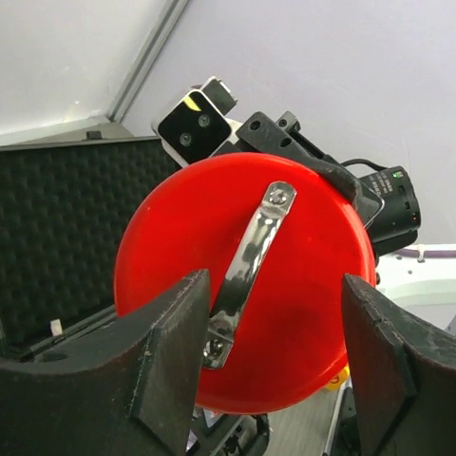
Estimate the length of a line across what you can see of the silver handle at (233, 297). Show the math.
Real size ~ 7.4 cm
Edge pixels: (205, 367), (282, 182)
Apparent size = sqrt((282 - 205)**2 + (367 - 182)**2) = 200 px
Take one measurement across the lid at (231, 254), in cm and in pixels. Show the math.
Real size ~ 10.0 cm
Edge pixels: (166, 180), (335, 373)
Apparent size = sqrt((335 - 166)**2 + (373 - 180)**2) = 257 px
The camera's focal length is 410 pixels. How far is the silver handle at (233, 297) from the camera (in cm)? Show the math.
Distance from the camera = focal length * real size / apparent size = 410 * 7.4 / 200 = 15.2 cm
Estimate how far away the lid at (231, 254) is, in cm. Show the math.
Distance from the camera = focal length * real size / apparent size = 410 * 10.0 / 257 = 16.0 cm
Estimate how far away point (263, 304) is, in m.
0.15
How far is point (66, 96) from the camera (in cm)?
74.8
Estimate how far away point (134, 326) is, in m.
0.09
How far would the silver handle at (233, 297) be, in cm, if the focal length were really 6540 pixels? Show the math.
Distance from the camera = focal length * real size / apparent size = 6540 * 7.4 / 200 = 242.0 cm
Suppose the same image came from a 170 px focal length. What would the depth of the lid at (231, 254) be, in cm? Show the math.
Distance from the camera = focal length * real size / apparent size = 170 * 10.0 / 257 = 6.6 cm
